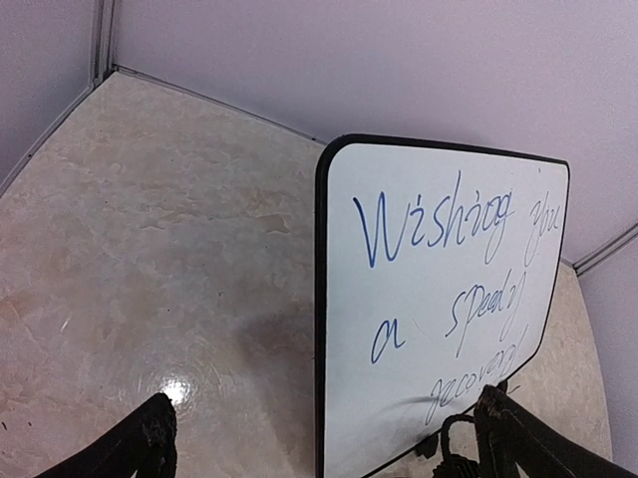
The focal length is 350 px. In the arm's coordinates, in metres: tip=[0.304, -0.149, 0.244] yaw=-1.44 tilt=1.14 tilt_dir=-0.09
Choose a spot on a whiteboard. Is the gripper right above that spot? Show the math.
Whiteboard: at (440, 238)
Going straight down, the gripper lands at: (211, 443)
Gap right in the picture ≈ 0.124 m
Gap up in the picture ≈ 0.136 m
Picture right, in the arm's axes = (cos(yaw), sin(yaw)) = (cos(-1.44), sin(-1.44)) = (0.130, -0.991)
Picture up, in the arm's axes = (-sin(yaw), cos(yaw)) = (0.991, 0.130)
Move = gap right × picture right + gap up × picture up = 0.124 × (0.130, -0.991) + 0.136 × (0.991, 0.130) = (0.151, -0.105) m
Goal = tip + move = (0.304, -0.149) + (0.151, -0.105) = (0.455, -0.254) m
Distance to move = √(0.151² + (-0.105)²) = 0.184 m
Lined up (within 0.02 m)? 0.184 ≥ 0.02, so no
